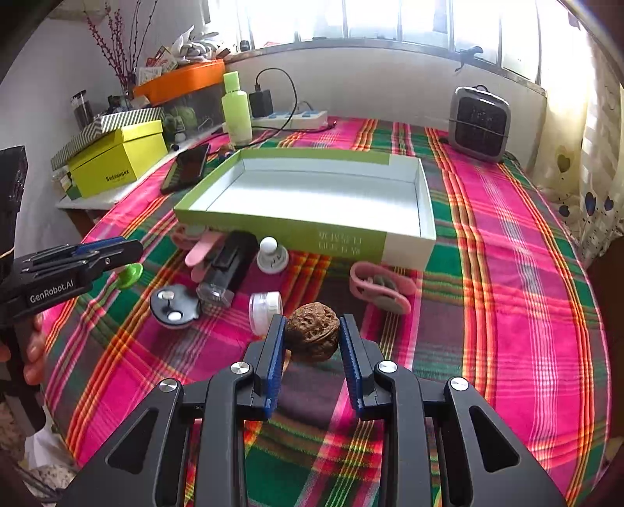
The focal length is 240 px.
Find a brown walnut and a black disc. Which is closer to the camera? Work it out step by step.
Brown walnut: pixel (312, 332), depth ≈ 10.3 cm
Black disc: pixel (173, 306), depth ≈ 15.6 cm
Comparison: 10.3 < 15.6
Closer to the camera: brown walnut
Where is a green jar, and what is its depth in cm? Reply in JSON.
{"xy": [130, 275], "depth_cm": 16.7}
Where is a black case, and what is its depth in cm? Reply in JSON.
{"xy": [230, 268], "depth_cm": 17.5}
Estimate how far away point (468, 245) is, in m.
0.193
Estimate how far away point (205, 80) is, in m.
0.457
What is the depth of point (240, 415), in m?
0.063
